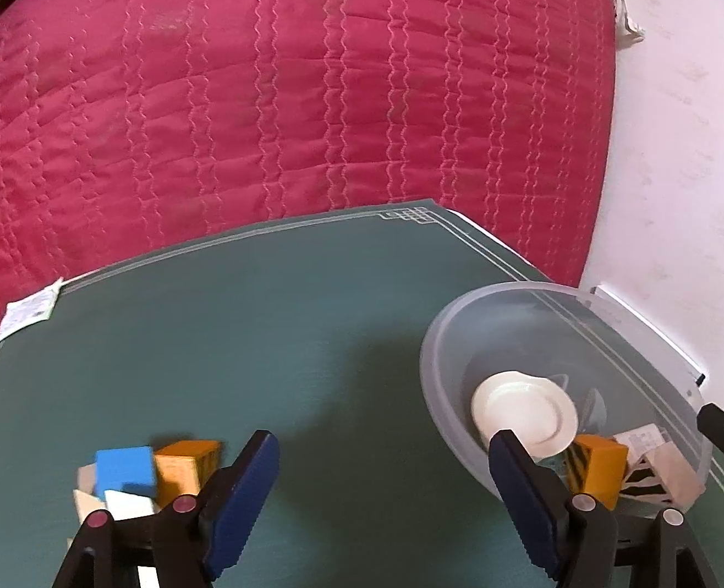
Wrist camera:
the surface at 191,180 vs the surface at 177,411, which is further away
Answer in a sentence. The surface at 191,180 is the more distant one.
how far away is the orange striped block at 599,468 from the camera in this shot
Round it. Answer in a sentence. I'd say 5 in.
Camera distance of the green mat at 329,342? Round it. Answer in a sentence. The depth is 10 in.
